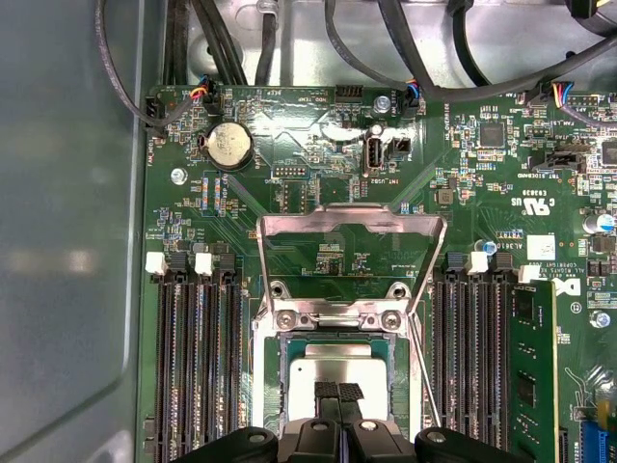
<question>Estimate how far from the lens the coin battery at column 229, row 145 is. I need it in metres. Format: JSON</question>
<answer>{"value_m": 0.172}</answer>
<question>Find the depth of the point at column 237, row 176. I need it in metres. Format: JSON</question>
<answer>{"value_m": 0.178}</answer>
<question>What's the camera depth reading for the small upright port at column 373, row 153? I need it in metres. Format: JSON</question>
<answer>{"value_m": 0.166}</answer>
